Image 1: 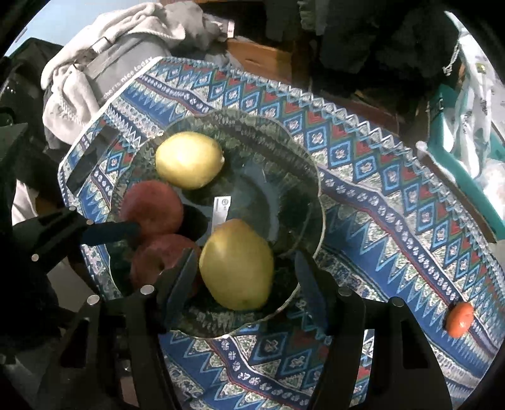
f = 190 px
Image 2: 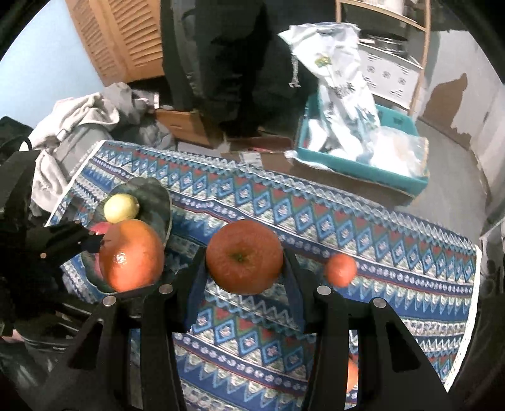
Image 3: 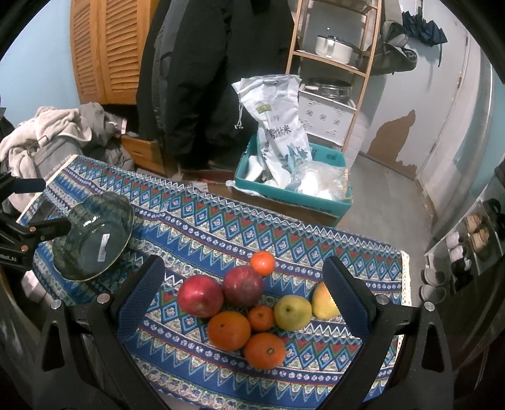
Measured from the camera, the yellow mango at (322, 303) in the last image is 27.5 centimeters away.
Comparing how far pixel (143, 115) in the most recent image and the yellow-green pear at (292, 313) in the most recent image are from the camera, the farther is pixel (143, 115) in the most recent image.
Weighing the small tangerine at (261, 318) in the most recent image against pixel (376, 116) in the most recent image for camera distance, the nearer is the small tangerine at (261, 318) in the most recent image.
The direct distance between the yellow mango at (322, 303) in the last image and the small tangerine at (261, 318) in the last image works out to 10.5 centimeters.
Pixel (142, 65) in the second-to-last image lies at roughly 59.6 centimeters from the camera.
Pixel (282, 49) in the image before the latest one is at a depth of 35.4 centimeters.
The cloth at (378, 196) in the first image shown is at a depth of 16.1 centimeters.
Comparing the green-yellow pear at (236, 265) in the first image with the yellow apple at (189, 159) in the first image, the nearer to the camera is the green-yellow pear.
